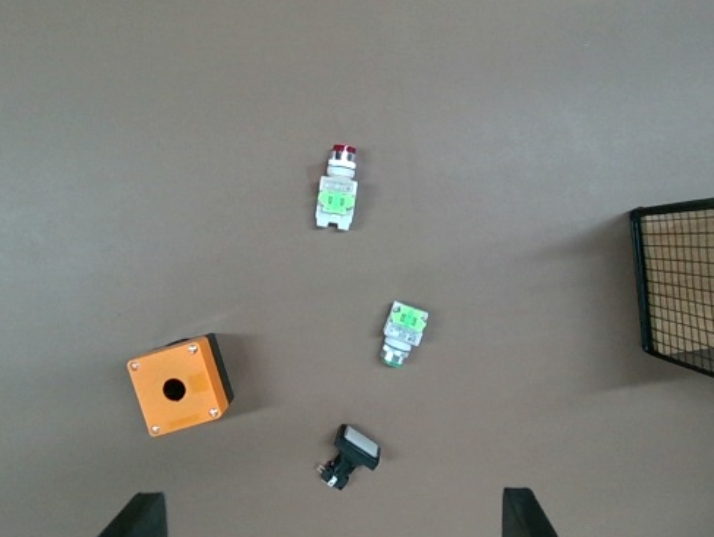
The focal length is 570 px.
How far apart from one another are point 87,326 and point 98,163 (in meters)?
0.168

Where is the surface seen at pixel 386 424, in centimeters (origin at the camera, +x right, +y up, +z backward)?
(3.2, -16.8, -60.4)

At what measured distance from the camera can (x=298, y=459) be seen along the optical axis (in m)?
0.605

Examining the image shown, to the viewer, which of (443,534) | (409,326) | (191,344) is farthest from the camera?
(443,534)

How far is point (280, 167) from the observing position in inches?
23.28

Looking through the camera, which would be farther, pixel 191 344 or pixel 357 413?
pixel 357 413

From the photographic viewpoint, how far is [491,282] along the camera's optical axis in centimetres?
59.9

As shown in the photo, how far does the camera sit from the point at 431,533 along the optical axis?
2.003 feet

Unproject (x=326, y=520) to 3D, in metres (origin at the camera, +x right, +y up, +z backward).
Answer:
(-0.034, -0.274, -0.608)

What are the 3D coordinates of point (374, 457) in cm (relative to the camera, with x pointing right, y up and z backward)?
(1.8, -19.3, -57.6)

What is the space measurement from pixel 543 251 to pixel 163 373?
40.2 cm

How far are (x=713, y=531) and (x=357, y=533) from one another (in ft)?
1.323

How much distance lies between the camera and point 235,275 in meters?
0.595

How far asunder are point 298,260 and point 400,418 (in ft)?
0.660

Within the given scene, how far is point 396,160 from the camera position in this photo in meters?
0.592

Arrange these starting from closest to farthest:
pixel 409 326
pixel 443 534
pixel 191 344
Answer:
1. pixel 191 344
2. pixel 409 326
3. pixel 443 534

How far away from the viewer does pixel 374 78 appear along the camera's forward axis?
0.588m

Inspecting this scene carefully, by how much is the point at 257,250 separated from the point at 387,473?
0.277m

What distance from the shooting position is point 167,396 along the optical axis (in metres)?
0.539

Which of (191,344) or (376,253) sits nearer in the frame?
(191,344)

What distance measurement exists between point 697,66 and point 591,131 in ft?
0.432

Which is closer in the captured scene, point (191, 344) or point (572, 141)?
point (191, 344)

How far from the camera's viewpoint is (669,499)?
2.010ft
